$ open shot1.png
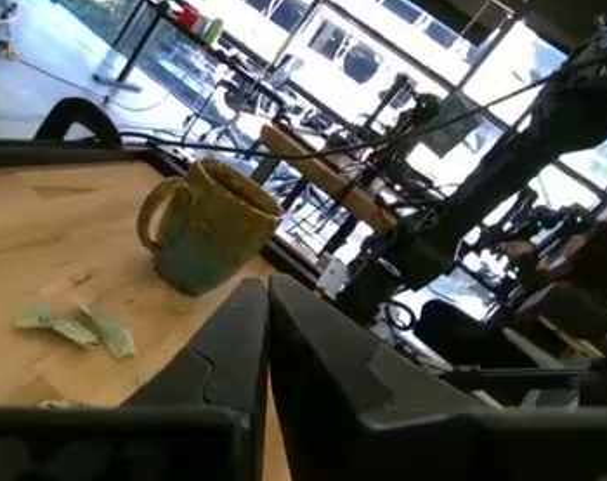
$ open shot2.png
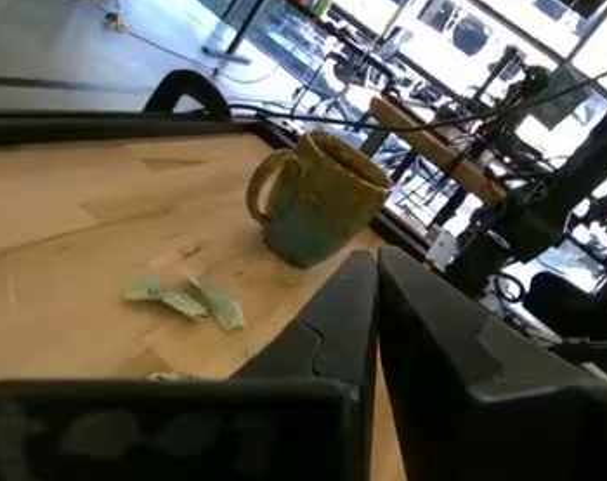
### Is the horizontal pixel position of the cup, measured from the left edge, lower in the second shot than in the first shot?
No.

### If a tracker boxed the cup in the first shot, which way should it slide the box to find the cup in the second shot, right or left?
Right.

